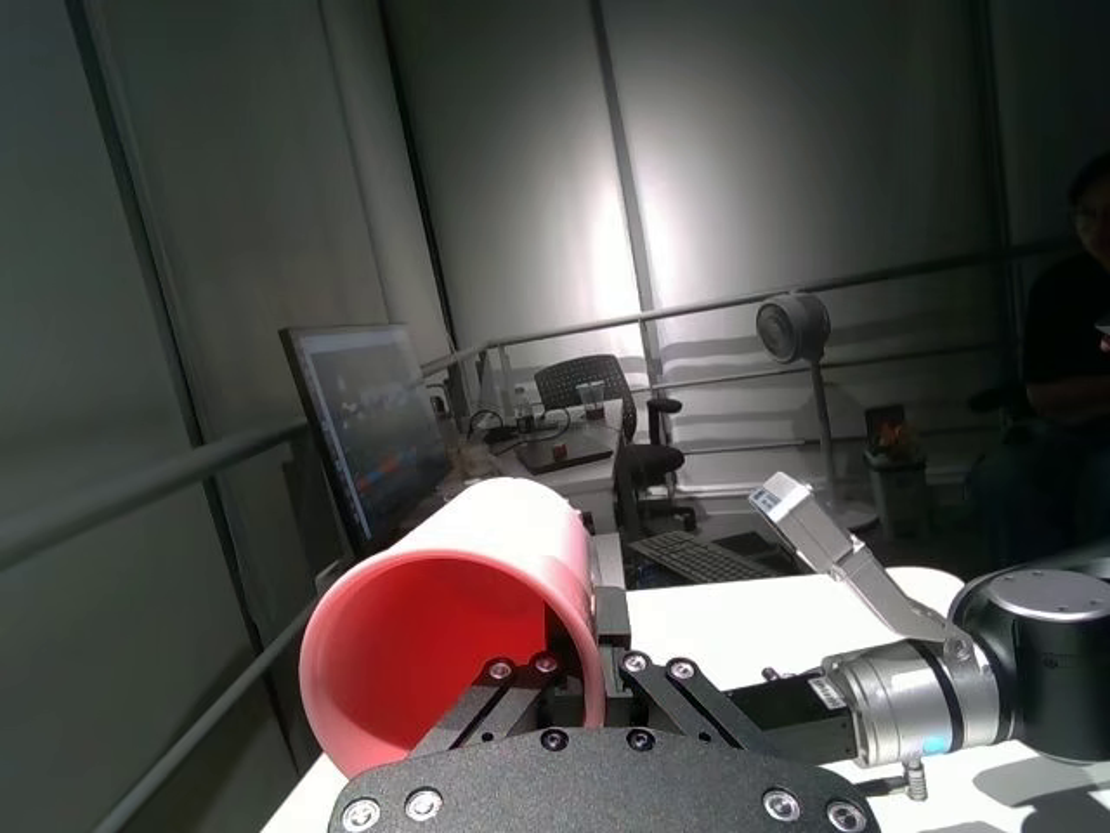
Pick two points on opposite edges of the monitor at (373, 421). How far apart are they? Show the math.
True span ≈ 35.6 cm
Opposite edges: (342, 328), (405, 516)
Apparent span = √((405 − 342)² + (516 − 328)²) = 198 px
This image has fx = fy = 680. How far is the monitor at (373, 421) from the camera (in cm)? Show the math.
Depth = focal length × true span / apparent span = 680 × 35.6 / 198 = 122.3 cm
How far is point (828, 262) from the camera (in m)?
2.945
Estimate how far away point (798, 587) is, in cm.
74.8
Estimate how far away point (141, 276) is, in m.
1.228
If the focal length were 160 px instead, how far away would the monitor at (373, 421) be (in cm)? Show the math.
Depth = focal length × true span / apparent span = 160 × 35.6 / 198 = 28.8 cm
